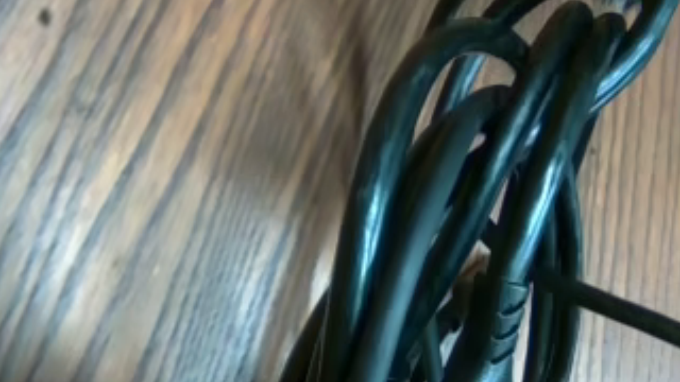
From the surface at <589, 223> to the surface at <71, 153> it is 16.9 cm.
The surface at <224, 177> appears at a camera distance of 15.4 cm.
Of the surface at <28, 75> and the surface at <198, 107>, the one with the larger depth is the surface at <198, 107>.
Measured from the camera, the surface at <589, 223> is 23.3 cm away.
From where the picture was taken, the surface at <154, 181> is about 14.5 cm away.
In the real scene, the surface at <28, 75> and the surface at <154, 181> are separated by 3.1 cm, point to point.
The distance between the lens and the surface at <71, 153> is 13.5 cm.
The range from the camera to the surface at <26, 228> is 12.9 cm.
